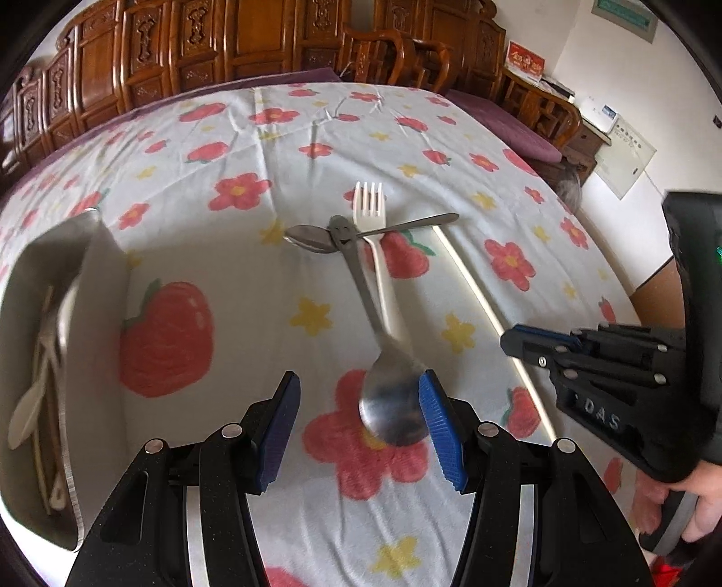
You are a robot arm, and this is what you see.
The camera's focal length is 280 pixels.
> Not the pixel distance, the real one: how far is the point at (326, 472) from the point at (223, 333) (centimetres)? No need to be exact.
10 cm.
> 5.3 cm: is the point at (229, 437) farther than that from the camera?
Yes.
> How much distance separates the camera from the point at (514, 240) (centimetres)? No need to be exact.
23 cm.
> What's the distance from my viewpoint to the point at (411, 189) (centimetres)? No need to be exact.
24 cm.
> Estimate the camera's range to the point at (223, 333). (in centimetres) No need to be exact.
15 cm.
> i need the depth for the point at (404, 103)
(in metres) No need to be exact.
0.39 m.
